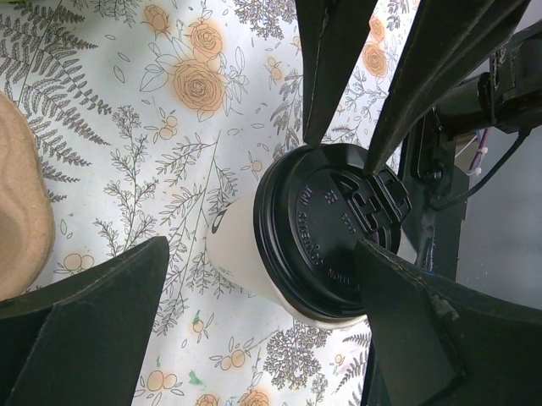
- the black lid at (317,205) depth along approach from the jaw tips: 0.016m.
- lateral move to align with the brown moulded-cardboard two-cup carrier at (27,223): 0.098m to the left.
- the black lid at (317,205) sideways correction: 0.025m to the right.
